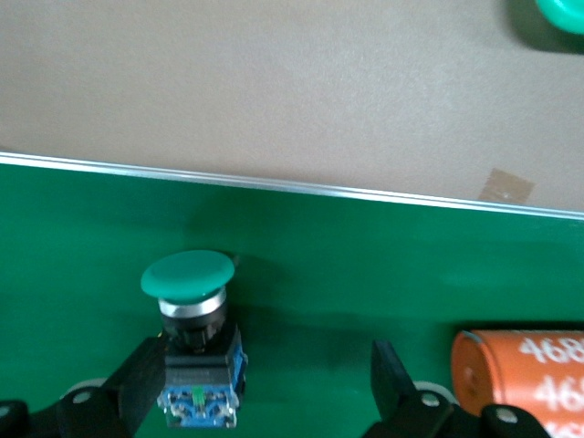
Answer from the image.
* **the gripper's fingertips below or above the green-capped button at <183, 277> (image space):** below
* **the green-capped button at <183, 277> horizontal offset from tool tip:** 37 millimeters left
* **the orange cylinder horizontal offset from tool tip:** 109 millimeters right
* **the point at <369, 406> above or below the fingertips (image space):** below
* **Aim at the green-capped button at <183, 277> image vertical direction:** up
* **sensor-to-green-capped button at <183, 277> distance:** 154 millimeters
